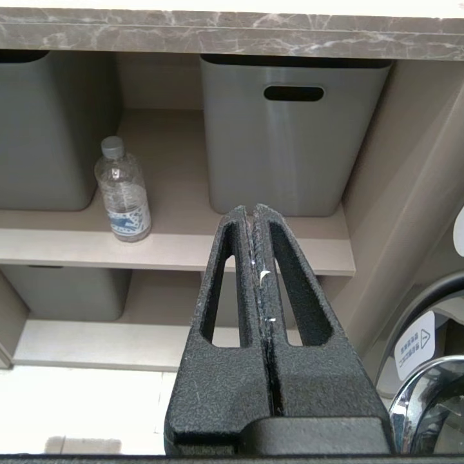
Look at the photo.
Question: Range to the shelf bottle (centimetres)? Number only.
Answer: 65.0

Question: Width of the shelf bottle please. Answer in centimetres. Number only.
Answer: 7.0

